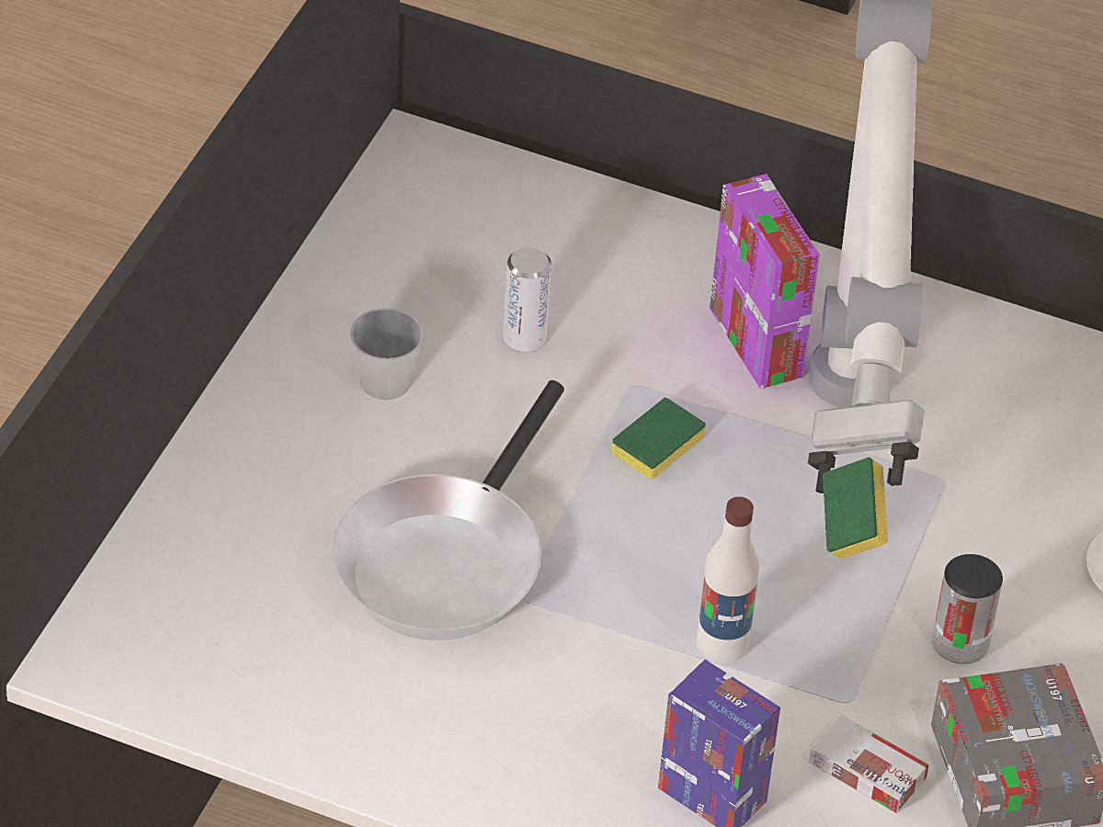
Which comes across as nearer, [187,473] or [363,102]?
[187,473]

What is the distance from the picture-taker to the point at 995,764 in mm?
4225

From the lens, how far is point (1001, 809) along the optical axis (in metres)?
4.215

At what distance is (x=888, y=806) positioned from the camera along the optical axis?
427.3cm

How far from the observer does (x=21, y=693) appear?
433.2 cm

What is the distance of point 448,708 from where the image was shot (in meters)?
4.344

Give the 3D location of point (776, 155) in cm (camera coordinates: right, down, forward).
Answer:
(28.2, -32.4, 487.4)

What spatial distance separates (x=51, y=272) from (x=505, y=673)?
1.754m

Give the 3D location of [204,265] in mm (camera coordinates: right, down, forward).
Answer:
(-404, -173, 4522)

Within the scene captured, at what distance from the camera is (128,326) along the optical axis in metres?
4.343

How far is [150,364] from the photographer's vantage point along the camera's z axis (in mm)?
4452

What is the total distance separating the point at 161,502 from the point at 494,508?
0.391 m

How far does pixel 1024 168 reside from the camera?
6177 millimetres

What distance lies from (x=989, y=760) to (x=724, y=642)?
13.47 inches

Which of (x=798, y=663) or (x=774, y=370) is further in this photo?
(x=774, y=370)

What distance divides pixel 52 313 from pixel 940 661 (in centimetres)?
190.3

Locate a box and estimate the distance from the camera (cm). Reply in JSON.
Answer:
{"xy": [718, 746], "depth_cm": 415.5}

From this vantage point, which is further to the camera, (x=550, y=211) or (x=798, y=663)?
(x=550, y=211)
